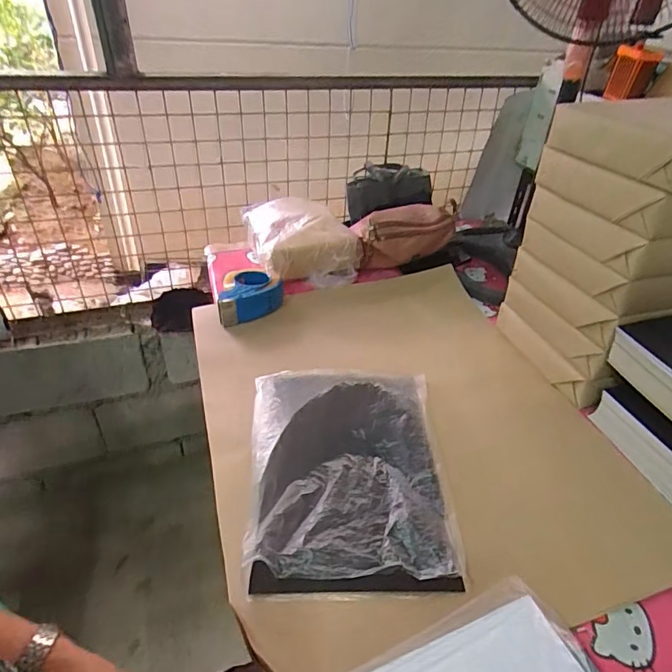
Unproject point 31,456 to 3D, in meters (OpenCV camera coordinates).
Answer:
(-0.866, 0.344, 1.346)

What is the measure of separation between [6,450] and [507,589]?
4.499 ft

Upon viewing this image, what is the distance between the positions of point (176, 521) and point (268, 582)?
1.025 m

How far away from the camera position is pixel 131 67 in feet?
3.218

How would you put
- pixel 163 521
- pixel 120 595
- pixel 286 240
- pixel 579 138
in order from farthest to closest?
1. pixel 163 521
2. pixel 120 595
3. pixel 286 240
4. pixel 579 138

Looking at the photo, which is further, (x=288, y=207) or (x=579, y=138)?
(x=288, y=207)

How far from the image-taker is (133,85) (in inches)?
40.24

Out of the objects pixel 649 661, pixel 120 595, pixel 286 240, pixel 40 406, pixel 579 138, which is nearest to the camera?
pixel 649 661

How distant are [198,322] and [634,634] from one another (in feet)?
2.749

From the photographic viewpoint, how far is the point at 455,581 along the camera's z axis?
54.1cm

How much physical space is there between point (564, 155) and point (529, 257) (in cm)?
19.3

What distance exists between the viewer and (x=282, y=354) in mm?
942

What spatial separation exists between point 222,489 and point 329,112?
0.963 meters

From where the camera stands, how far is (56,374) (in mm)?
1257

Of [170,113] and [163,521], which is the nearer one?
[170,113]

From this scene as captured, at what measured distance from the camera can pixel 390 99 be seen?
1.211 m

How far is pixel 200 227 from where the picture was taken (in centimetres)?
122.7

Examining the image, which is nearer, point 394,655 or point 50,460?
point 394,655

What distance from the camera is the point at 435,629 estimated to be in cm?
45.0

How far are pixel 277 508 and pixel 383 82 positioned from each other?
3.498 ft

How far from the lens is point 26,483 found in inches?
55.36

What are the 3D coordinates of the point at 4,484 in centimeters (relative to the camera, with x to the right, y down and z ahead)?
(-96.7, 43.4, 138.3)

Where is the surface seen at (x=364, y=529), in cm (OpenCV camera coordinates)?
(3.7, 25.0, 60.1)
